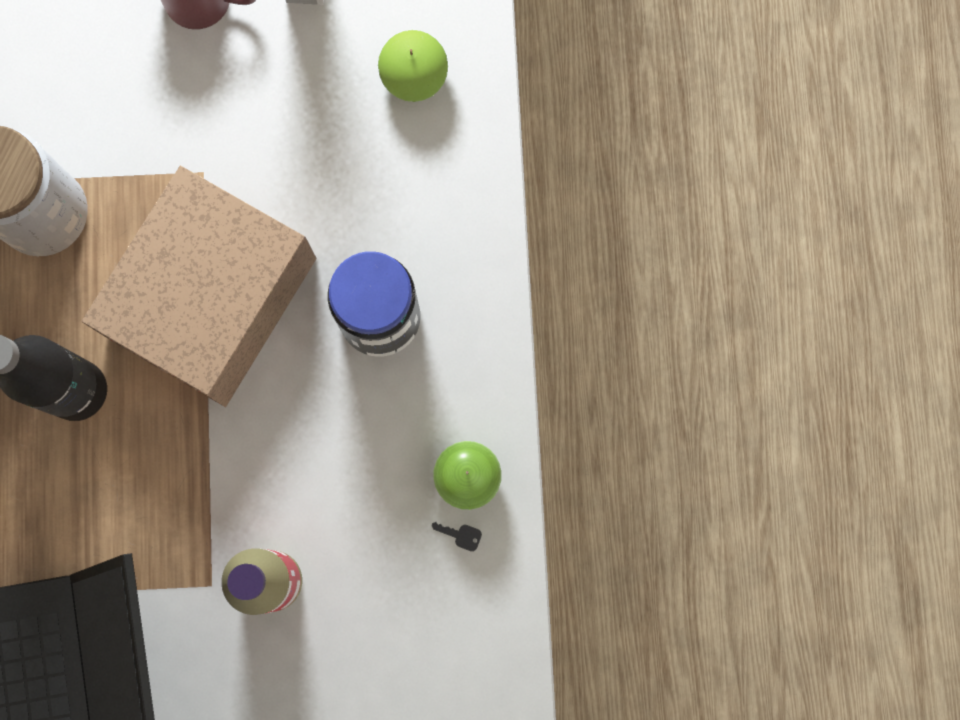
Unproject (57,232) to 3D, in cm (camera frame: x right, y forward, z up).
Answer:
(-39.5, 131.8, 11.9)

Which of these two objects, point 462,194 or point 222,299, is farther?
point 462,194

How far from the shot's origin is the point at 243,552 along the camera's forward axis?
47.92 inches

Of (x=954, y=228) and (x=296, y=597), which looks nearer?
(x=296, y=597)

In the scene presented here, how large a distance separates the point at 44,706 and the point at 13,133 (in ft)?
1.70

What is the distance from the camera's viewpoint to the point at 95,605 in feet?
4.03

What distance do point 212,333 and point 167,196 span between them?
0.441ft

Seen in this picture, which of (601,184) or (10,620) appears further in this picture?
(601,184)

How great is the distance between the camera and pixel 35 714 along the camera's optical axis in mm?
1290

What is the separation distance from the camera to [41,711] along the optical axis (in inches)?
50.82

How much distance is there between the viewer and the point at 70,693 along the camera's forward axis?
4.246 feet

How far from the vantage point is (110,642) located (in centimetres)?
119.3

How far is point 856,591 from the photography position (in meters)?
2.22

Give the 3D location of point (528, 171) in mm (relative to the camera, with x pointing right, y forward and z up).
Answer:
(80, 2325, 311)

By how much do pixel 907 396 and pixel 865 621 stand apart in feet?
1.20

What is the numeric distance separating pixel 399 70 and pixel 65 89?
0.34 meters

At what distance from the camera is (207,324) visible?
49.82 inches
